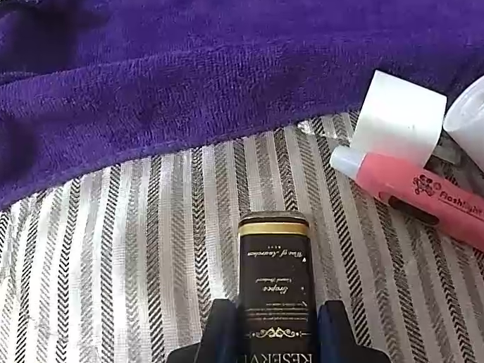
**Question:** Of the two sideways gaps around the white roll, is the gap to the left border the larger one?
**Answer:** Yes.

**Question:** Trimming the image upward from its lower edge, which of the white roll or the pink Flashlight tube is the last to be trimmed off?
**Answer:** The white roll.

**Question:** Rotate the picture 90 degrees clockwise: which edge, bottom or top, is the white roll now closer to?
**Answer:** Bottom.

